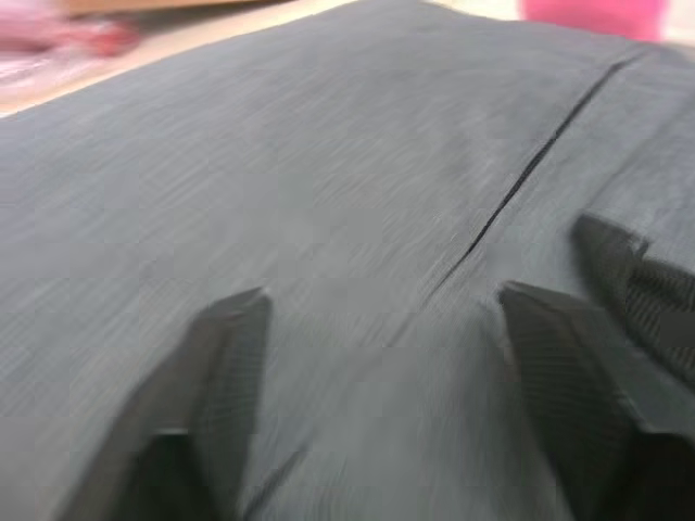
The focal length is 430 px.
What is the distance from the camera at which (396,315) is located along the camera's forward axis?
0.103m

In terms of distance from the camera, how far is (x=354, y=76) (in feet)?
0.572

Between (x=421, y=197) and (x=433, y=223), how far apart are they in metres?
0.011

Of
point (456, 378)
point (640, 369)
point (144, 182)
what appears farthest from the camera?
point (144, 182)

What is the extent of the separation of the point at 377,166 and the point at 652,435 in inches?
4.08

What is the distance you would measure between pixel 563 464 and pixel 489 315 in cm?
3.8

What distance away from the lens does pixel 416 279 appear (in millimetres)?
109

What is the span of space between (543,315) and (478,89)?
0.395ft

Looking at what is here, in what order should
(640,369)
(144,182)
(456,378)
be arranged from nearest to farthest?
(640,369) → (456,378) → (144,182)

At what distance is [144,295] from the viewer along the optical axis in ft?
0.348

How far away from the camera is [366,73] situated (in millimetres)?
176

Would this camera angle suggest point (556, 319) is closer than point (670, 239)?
Yes

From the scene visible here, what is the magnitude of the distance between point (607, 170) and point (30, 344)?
0.168m

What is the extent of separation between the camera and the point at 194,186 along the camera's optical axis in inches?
5.26

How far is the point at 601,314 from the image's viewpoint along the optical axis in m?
0.074

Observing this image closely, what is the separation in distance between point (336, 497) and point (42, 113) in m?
0.175

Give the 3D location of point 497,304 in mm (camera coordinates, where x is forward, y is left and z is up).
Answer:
(104, -37, -11)

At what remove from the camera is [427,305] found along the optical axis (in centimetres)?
10.5

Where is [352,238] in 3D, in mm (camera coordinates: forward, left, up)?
(119, -1, 6)

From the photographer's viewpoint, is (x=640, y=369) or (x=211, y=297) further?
(x=211, y=297)

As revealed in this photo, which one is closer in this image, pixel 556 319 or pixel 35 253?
pixel 556 319

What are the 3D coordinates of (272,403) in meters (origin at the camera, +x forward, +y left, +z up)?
(0.089, 0.016, -0.030)

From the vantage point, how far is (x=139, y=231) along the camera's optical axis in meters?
0.121
